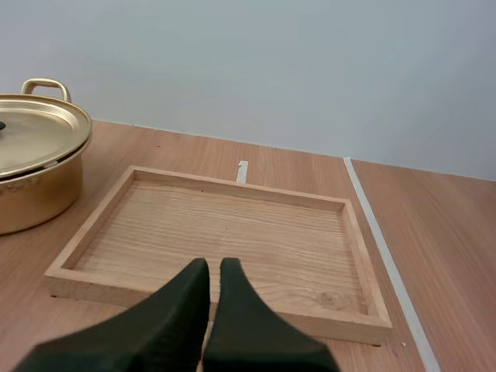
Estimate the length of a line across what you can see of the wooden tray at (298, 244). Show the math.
True size ≈ 25.9 cm
Edges: (80, 228), (374, 274)
Size in pixels = √((374 - 80)² + (274 - 228)²) = 298 px
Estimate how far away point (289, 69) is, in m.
0.417
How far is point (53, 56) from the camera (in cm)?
42.8
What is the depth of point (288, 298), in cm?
24.9
